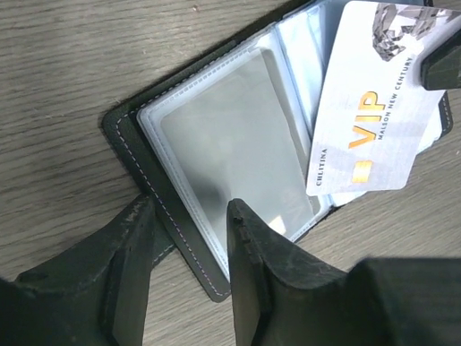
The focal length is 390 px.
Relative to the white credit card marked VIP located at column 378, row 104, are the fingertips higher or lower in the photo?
lower

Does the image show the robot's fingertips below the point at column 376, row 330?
no

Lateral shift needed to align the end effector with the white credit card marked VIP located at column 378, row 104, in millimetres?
right by 81

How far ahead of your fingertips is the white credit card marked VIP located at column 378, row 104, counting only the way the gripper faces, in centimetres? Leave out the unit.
4.1

